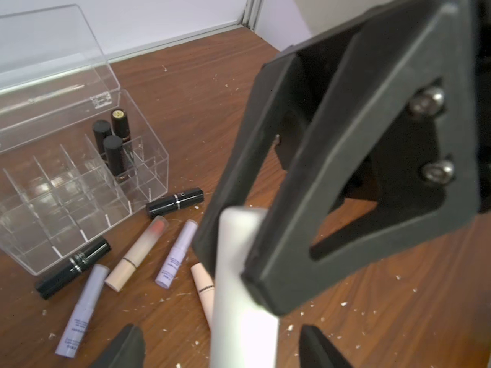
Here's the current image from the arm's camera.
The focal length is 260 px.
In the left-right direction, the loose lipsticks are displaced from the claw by 9.2 centimeters left.
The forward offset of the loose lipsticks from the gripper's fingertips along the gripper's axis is 16.6 centimeters.
